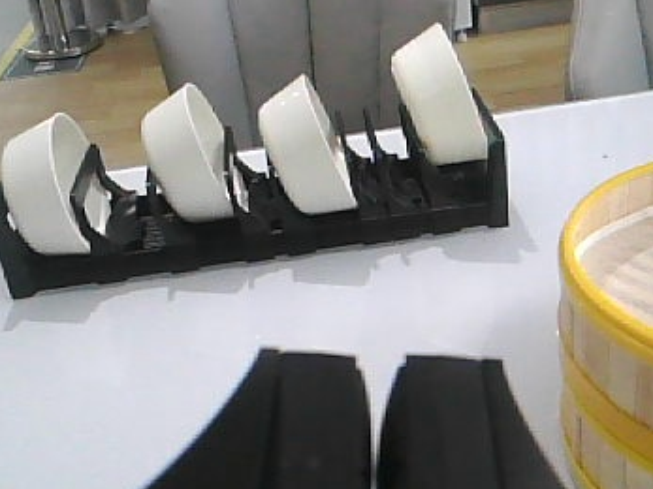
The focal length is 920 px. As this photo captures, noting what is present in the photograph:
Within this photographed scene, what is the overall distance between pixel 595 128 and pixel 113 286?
0.48 meters

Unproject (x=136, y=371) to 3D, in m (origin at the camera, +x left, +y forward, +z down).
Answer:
(0.131, 0.650, 0.087)

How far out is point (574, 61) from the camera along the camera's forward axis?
1022 millimetres

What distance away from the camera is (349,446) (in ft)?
0.31

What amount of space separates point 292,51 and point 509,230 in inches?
36.81

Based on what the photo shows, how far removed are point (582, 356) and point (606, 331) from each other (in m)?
0.04

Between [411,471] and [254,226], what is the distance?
25.99 inches

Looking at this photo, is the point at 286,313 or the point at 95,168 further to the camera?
the point at 95,168

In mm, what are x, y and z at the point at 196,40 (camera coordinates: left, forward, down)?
(212, 1515, -334)

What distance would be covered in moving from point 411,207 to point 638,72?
0.47 metres

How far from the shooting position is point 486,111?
73.9cm

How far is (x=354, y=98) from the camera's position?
1.59 meters

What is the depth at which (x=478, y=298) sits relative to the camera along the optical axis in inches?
26.39

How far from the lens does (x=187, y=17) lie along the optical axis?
4.908 feet

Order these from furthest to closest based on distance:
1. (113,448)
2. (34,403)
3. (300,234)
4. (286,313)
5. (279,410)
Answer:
(300,234), (286,313), (34,403), (113,448), (279,410)

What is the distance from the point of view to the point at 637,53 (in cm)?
106.9

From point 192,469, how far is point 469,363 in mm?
37

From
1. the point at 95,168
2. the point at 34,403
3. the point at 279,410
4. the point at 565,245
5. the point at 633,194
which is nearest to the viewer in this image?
the point at 279,410

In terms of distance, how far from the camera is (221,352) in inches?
25.76

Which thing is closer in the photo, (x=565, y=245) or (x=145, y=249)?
(x=565, y=245)

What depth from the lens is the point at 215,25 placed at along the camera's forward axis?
154.4 centimetres

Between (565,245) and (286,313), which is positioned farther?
(286,313)

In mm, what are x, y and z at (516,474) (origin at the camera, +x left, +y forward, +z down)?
(-19, 90, 23)
